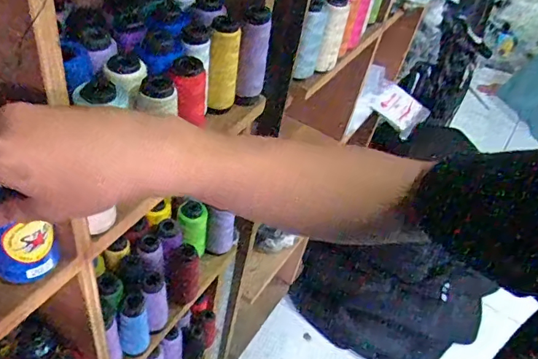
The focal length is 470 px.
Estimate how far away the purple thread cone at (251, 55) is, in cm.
55.9
